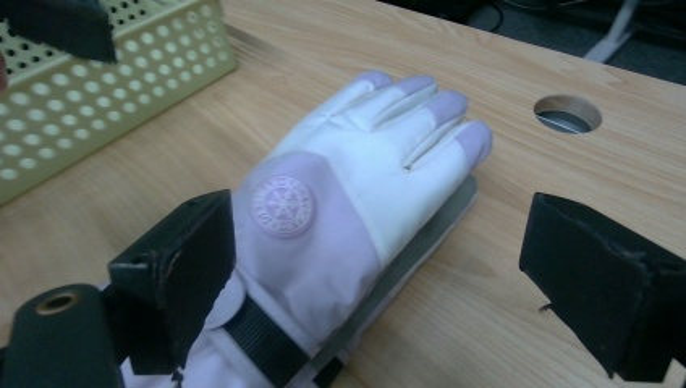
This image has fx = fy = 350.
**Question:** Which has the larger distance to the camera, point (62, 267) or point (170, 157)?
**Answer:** point (170, 157)

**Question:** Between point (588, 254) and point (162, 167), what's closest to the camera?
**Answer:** point (588, 254)

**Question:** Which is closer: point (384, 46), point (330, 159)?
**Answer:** point (330, 159)

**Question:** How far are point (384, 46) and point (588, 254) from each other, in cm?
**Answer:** 36 cm

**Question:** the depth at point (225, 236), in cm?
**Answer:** 9 cm

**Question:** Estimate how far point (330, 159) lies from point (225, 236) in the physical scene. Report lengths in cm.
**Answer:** 9 cm

